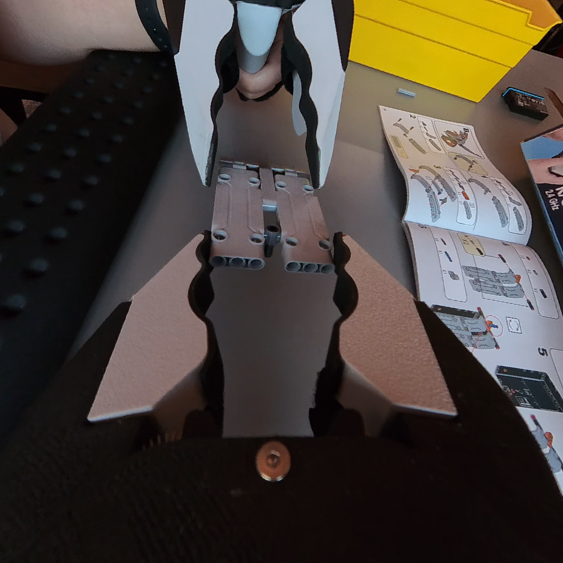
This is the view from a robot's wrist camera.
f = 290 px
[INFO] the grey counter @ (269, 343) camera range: 19 cm
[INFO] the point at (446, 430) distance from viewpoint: 6 cm
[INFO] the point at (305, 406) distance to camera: 17 cm
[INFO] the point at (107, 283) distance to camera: 18 cm
